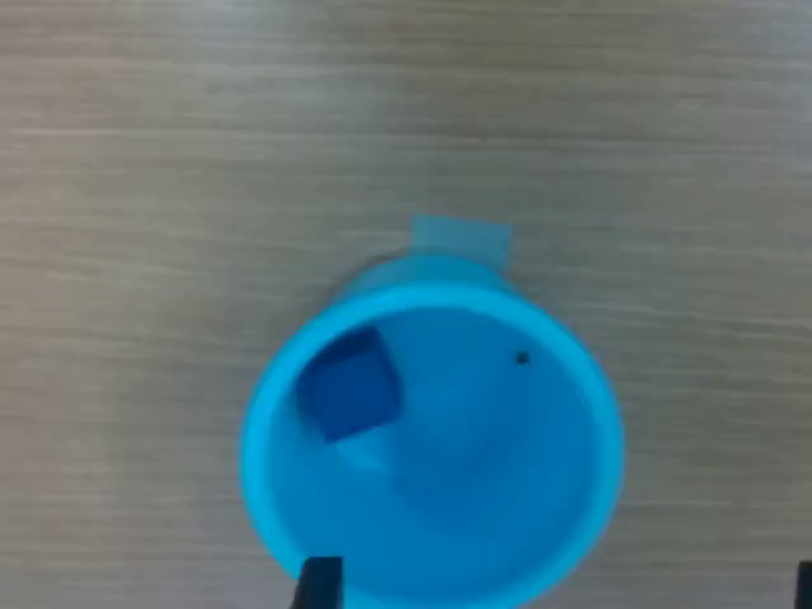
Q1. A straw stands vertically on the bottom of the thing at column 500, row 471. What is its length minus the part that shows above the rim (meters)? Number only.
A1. 0.067

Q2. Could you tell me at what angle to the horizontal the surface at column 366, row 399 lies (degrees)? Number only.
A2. 18

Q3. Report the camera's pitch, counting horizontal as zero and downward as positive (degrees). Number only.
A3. 73

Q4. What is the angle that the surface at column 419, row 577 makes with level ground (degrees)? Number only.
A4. 89

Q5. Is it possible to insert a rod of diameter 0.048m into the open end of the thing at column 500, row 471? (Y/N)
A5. Y

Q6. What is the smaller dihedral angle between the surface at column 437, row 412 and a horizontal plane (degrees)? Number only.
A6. 5

